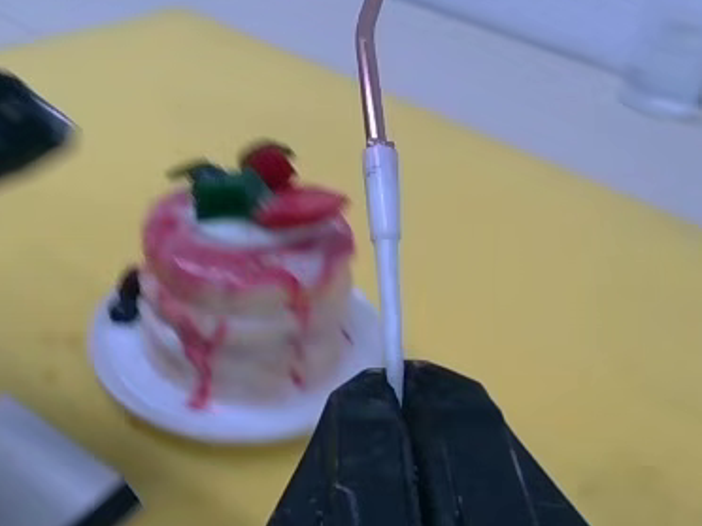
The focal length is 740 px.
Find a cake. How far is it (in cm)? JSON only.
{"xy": [242, 287], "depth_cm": 25.1}
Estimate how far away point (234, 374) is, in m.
0.27
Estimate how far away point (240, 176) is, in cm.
26.0
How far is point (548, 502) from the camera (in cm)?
6.9
